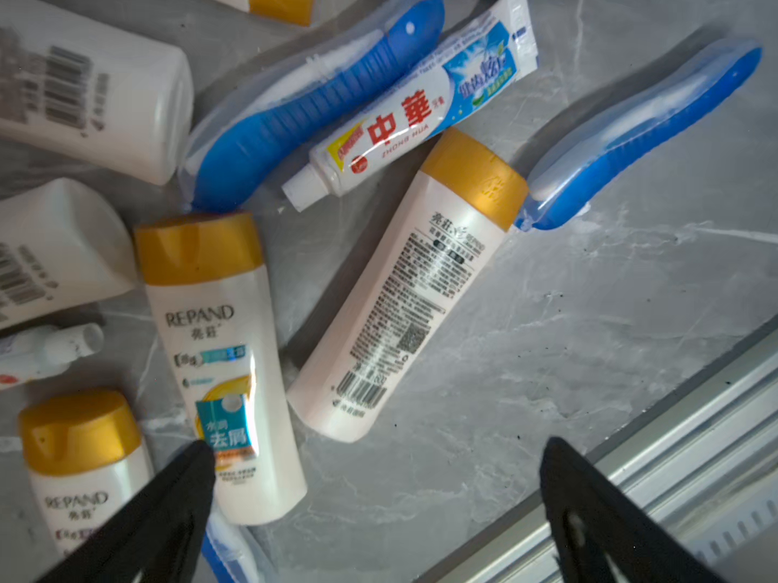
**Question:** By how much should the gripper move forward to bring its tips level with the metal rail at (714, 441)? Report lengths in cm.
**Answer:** 8.5 centimetres

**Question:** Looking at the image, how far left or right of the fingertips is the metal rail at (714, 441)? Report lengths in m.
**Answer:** right 0.202 metres

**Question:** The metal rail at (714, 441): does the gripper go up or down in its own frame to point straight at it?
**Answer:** down

